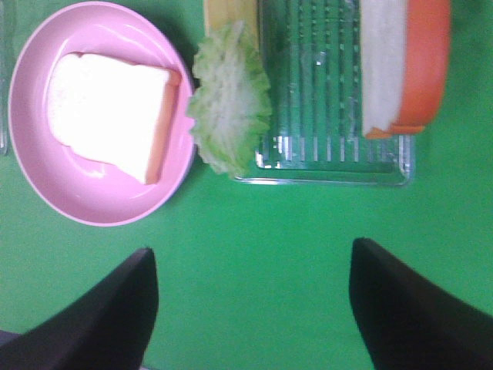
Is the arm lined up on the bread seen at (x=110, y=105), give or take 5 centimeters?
no
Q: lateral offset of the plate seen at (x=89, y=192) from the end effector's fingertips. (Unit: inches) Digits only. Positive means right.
-6.1
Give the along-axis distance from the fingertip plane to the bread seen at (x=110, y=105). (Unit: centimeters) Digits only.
25.7
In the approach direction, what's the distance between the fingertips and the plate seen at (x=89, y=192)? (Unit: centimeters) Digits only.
26.3
